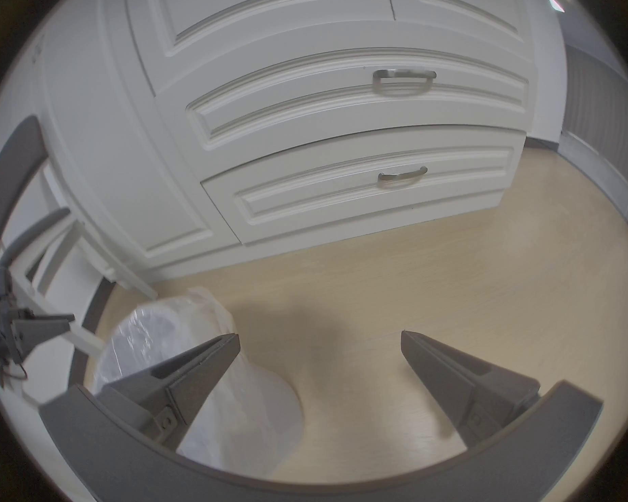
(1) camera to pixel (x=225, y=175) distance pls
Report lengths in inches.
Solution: 11.8 inches
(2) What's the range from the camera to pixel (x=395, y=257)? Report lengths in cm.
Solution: 39.3 centimeters
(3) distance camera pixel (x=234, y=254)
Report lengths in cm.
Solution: 47.4 centimeters
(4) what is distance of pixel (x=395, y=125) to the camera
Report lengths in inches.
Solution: 9.6 inches
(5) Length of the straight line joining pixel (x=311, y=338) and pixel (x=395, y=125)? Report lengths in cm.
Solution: 41.9 centimeters
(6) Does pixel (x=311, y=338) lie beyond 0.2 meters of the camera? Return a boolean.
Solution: True
